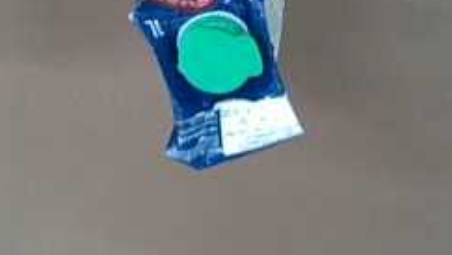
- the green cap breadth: 3.4 cm
